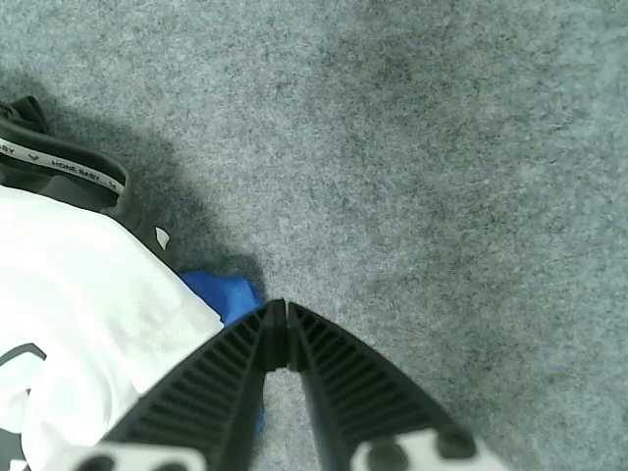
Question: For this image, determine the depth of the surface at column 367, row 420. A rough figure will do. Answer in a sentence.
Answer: The depth is 3 inches.

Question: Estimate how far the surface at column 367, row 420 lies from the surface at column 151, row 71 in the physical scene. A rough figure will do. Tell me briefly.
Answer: Straight line: 9 inches.

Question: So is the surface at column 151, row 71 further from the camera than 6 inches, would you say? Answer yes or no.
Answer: Yes

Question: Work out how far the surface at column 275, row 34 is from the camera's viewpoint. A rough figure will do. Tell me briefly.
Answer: 10 inches, roughly.

